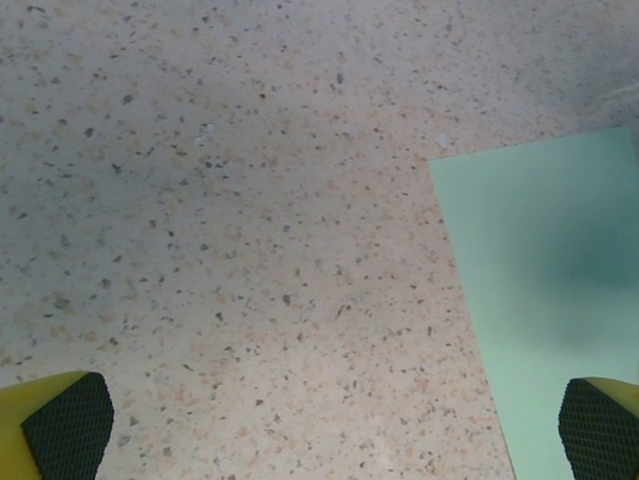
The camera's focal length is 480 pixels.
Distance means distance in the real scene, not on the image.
need distance the spot at pixel (476, 68) to the spot at pixel (76, 38)
Roughly 20.2cm
At what distance from the camera does the spot at pixel (76, 38) appear?
Roughly 17.0cm
What's the camera's distance to the spot at pixel (375, 180)?
Roughly 22.0cm
What's the length of the vector from the spot at pixel (475, 322) to the spot at pixel (375, 180)?
Roughly 8.7cm
What's the depth to the spot at pixel (160, 102)?
Roughly 18.0cm
